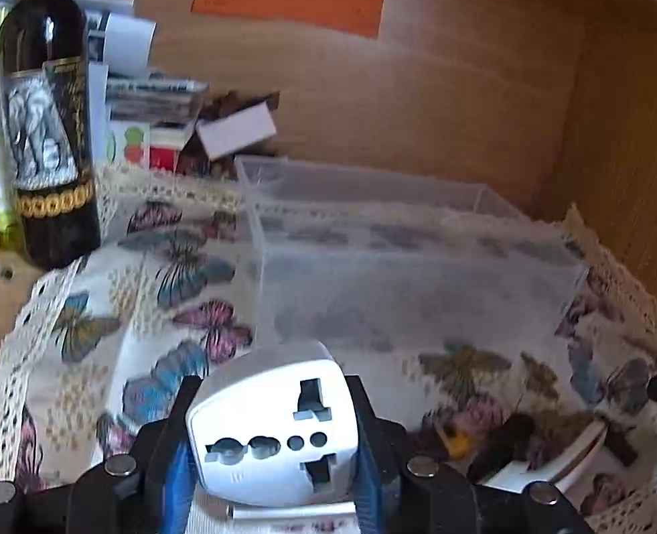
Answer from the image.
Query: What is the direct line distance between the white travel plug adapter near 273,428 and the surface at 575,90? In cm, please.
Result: They're about 62.9 centimetres apart.
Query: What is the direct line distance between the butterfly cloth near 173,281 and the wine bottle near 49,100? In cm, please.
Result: They're about 15.7 centimetres apart.
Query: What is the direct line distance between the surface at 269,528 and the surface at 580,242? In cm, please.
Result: They're about 52.0 centimetres apart.
